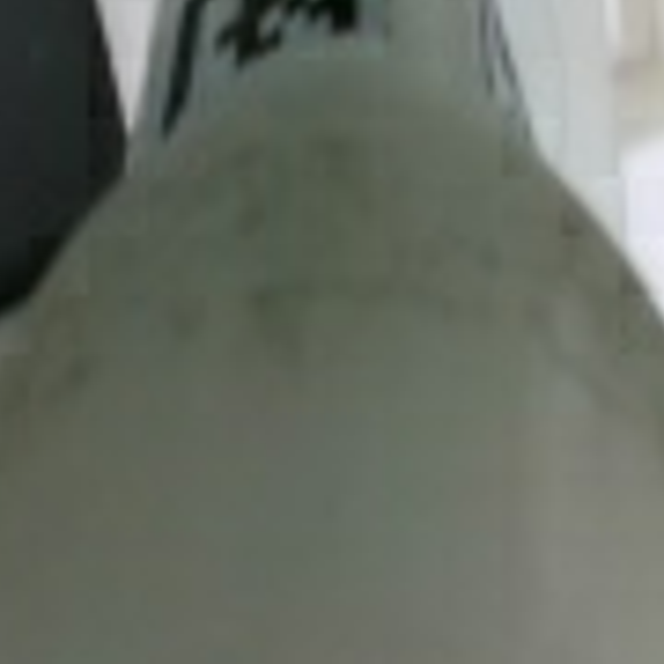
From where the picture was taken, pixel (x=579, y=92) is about 14.5 cm away.
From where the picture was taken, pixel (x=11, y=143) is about 20.8 cm away.
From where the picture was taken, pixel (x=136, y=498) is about 7.0 cm away.
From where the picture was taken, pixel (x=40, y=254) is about 21.5 cm away.
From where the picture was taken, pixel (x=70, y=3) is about 20.2 cm away.
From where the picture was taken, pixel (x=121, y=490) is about 7.0 cm away.
